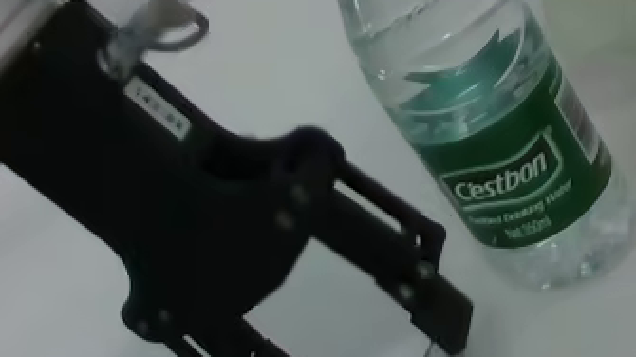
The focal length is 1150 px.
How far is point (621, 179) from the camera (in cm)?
42.6
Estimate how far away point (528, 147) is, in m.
0.39
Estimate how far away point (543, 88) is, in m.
0.39
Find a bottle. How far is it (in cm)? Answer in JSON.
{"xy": [447, 37], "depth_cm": 36.9}
